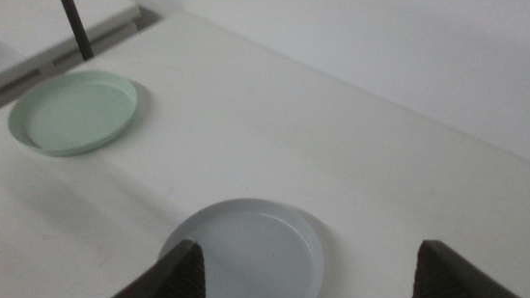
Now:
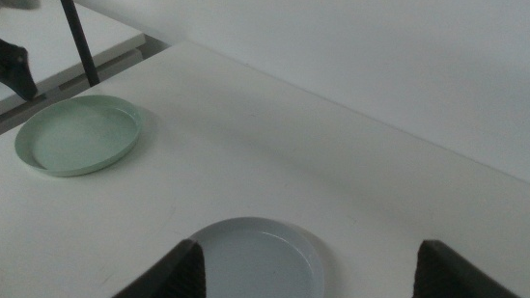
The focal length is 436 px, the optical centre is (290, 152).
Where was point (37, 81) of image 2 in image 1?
[30, 55]
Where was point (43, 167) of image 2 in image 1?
[38, 146]
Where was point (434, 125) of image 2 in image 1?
[438, 103]
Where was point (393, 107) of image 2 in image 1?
[396, 84]
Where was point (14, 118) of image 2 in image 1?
[7, 95]
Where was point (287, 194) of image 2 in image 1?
[286, 174]
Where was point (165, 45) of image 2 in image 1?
[160, 17]
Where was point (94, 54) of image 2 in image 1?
[86, 26]
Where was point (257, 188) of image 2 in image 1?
[256, 168]
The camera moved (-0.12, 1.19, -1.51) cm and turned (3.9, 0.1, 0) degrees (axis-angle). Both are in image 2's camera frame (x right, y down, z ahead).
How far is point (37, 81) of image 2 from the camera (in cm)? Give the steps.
In image 1: (30, 55)
Lens distortion: small
Corrected for the turn = (30, 55) rotated by (-3.9, -0.1, 0) degrees = (32, 86)
Disparity in x = 32 - 37 = -5 px, too small to triangulate
Estimated depth ≈ 80.5 cm
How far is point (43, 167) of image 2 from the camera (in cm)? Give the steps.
In image 1: (38, 146)
Lens distortion: small
Corrected for the turn = (38, 146) rotated by (-3.9, -0.1, 0) degrees = (37, 176)
Disparity in y = 176 - 167 = 9 px, too small to triangulate
Estimated depth ≈ 65.5 cm
